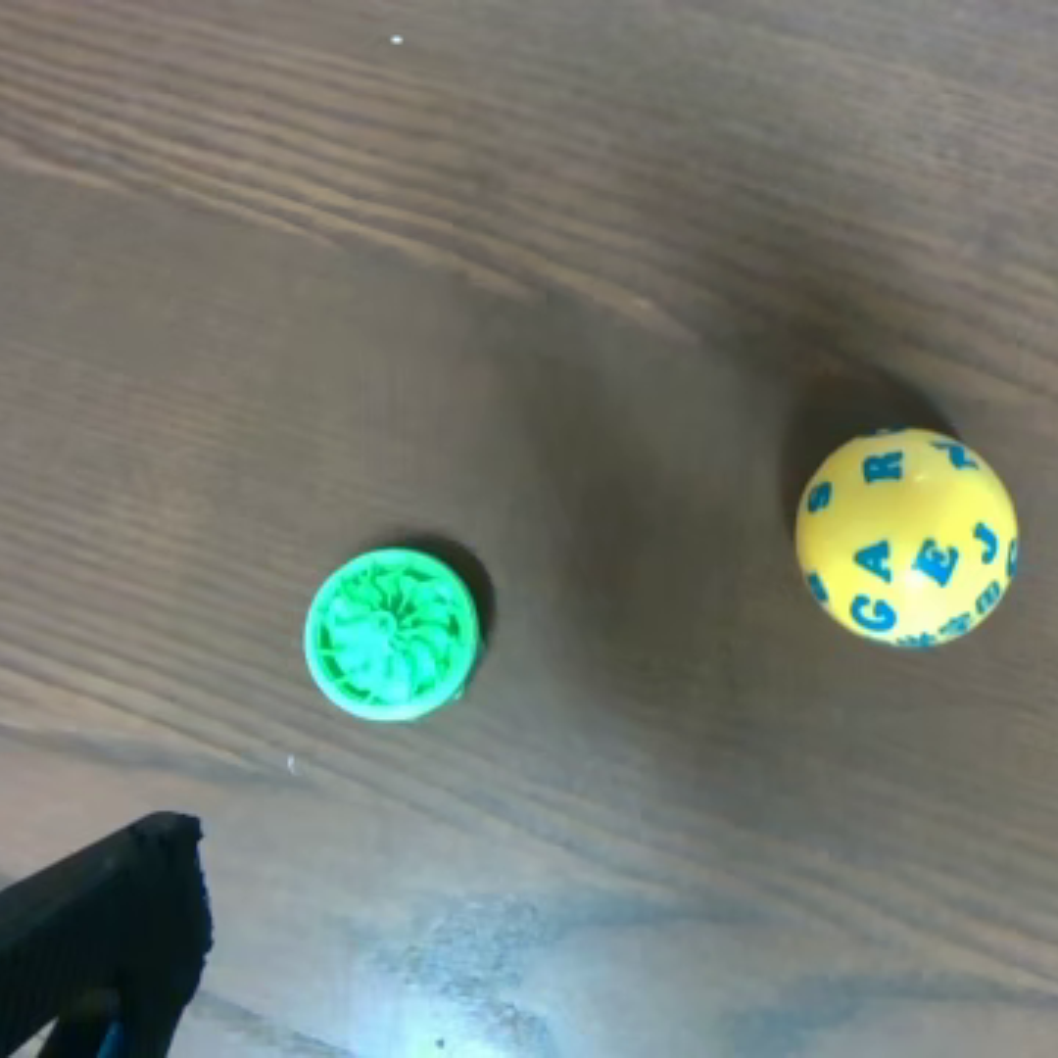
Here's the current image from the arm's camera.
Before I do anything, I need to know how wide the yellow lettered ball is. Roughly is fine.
6 centimeters.
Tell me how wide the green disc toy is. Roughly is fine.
5 centimeters.
